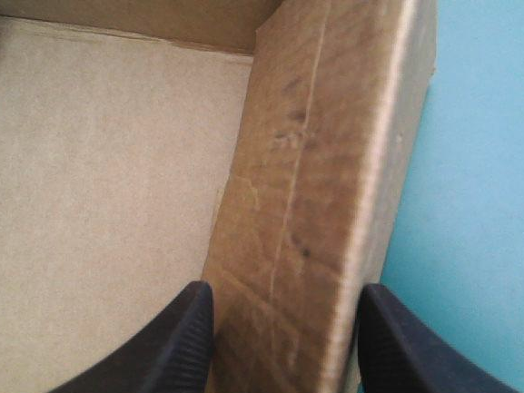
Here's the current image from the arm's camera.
For the TCP to aim directly at the box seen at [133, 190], the required in-plane correction is 6.7 centimeters to the left and 0.5 centimeters up.
The box lies at roughly 20.1 centimeters from the camera.
